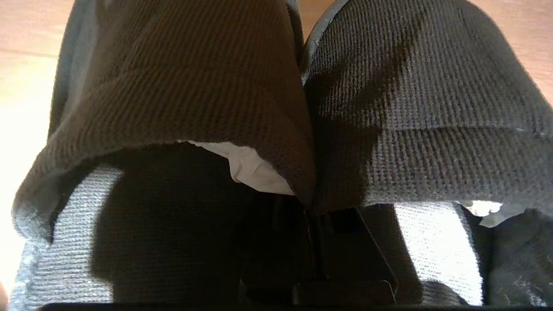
Given point column 519, row 46 and point column 42, row 61, return the one closer to the camera. Answer: point column 42, row 61
What is the depth value of point column 534, row 29? Use centimetres. No need to be exact. Spell it out. Answer: thirty-four centimetres
Find the real distance, not the image one, between point column 519, row 46 and point column 42, row 61. Use centimetres. No need to be exact. Spell it out. Answer: fifty-five centimetres
